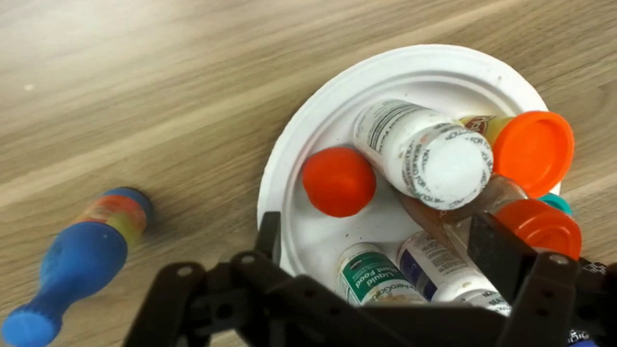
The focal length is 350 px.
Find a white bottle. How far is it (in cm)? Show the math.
Location: (405, 140)
Edge pixels: (401, 192), (441, 112)
Apparent size = √((441 - 401)² + (192 - 112)²) = 89 px
Actual size ≈ 4.3 cm
Depth = focal length · actual size / apparent size = 350 · 4.3 / 89 = 16.9 cm
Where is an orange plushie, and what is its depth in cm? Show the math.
Location: (339, 181)
Edge pixels: (325, 149), (354, 215)
Apparent size = √((354 - 325)² + (215 - 149)²) = 72 px
Actual size ≈ 4.3 cm
Depth = focal length · actual size / apparent size = 350 · 4.3 / 72 = 20.9 cm
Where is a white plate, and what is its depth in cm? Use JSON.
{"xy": [429, 55], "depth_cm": 20.8}
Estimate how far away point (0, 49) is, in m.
0.190
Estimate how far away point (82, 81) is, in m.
0.201
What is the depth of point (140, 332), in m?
0.084
